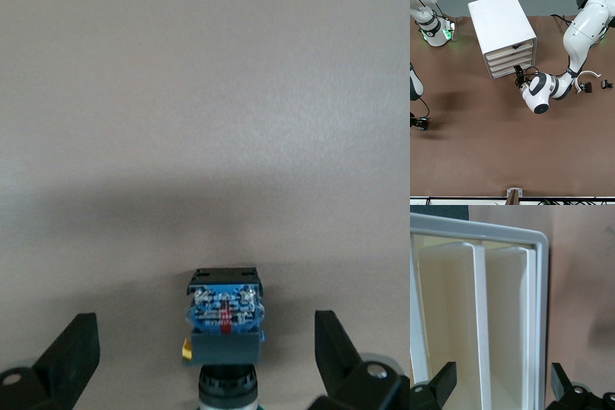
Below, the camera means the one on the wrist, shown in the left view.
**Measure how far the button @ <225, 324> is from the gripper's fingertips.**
10mm

